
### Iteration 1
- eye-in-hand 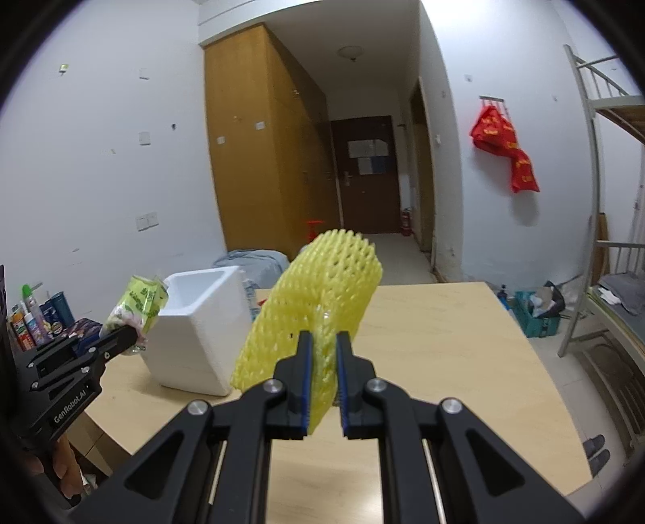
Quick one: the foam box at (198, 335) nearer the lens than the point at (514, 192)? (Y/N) Y
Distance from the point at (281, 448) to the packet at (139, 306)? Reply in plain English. Approximately 23.6 cm.
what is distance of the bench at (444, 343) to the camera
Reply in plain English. The camera is 40.2 cm from the bench at (444, 343).
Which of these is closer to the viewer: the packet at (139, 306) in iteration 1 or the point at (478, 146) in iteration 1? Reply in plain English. The packet at (139, 306) in iteration 1 is the nearer one.
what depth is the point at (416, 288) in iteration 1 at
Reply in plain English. Somewhere near 61.3 cm.

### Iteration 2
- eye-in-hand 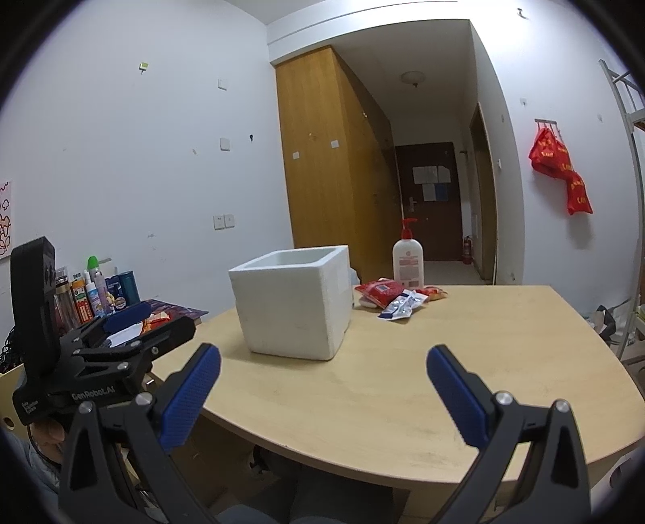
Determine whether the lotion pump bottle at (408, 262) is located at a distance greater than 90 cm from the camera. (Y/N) N
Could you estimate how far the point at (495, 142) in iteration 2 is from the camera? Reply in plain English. Roughly 154.3 cm from the viewpoint.
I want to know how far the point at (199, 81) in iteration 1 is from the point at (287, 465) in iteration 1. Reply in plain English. Estimated: 239.3 cm.
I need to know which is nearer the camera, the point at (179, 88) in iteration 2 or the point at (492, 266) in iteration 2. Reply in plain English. The point at (179, 88) in iteration 2 is the nearer one.
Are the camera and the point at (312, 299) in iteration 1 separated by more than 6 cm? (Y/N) Y
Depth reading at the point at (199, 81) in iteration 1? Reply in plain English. 139.2 cm or so.
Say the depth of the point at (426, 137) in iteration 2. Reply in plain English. I'd say 348.6 cm.
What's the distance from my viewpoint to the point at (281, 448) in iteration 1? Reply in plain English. That's 25.4 cm.
